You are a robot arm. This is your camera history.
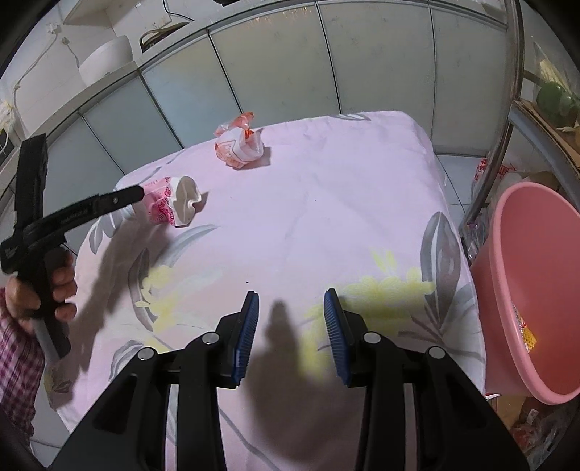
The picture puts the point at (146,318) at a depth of 17 cm.
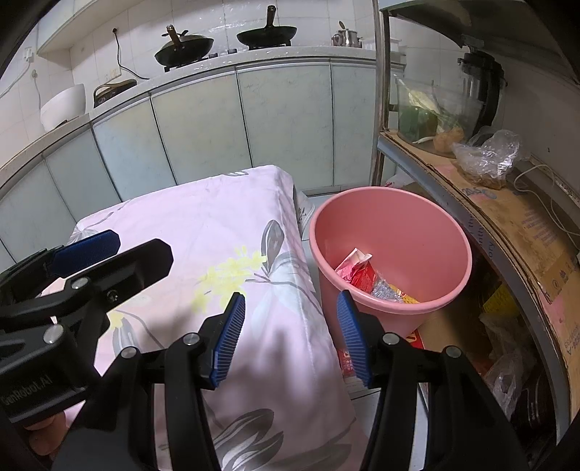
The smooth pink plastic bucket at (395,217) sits 34 cm from the camera.
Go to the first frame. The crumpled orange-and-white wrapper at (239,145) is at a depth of 22 cm.
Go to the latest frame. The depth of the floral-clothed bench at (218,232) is 31 cm.
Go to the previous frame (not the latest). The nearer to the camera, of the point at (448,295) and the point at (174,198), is the point at (448,295).
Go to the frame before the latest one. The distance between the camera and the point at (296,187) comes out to 21 cm.
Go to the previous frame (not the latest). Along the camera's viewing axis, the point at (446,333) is 10 cm out.
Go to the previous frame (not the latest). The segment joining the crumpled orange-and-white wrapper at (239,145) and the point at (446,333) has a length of 24 cm.
